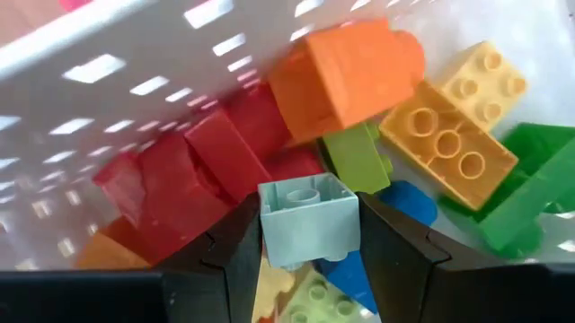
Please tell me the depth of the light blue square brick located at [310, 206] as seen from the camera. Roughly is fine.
Somewhere near 9 cm.

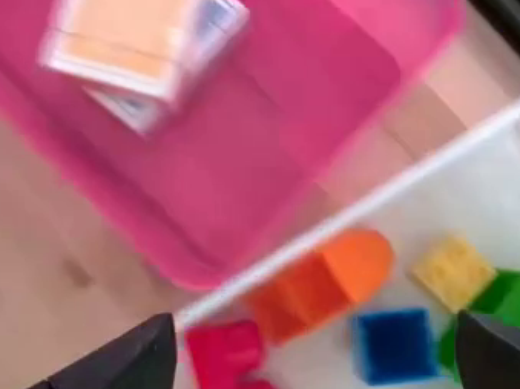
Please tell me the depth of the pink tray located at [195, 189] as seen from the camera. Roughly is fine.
Somewhere near 28 cm.

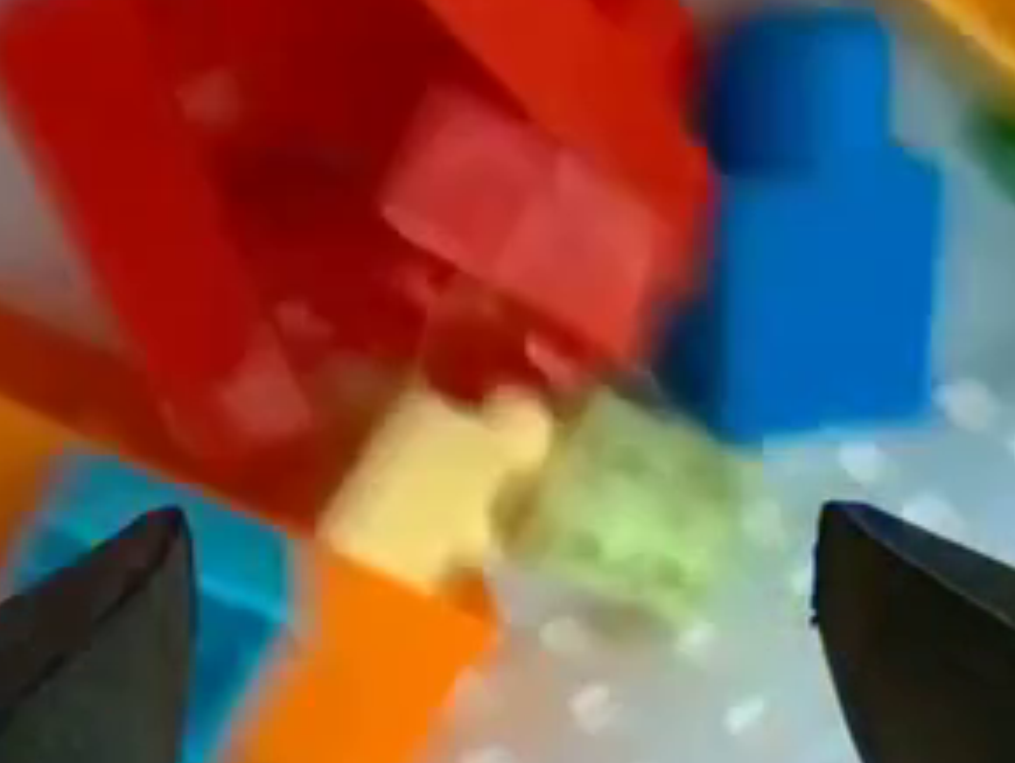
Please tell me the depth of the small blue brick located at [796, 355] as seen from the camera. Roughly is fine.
Somewhere near 16 cm.

